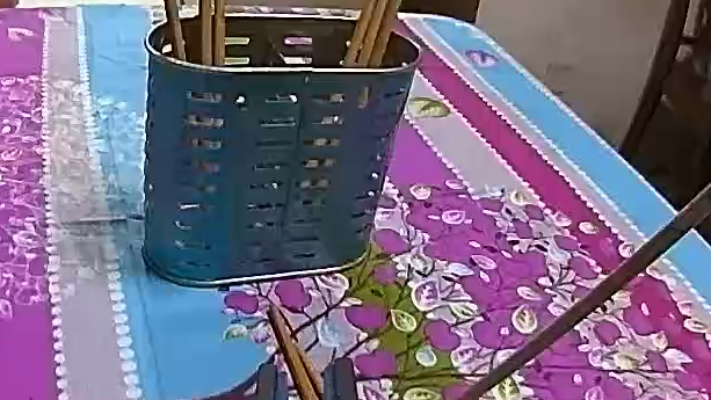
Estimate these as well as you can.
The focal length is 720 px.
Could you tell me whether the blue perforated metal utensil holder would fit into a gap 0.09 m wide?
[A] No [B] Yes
A
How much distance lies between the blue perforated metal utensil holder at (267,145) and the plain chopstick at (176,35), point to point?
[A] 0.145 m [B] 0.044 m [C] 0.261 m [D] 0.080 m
D
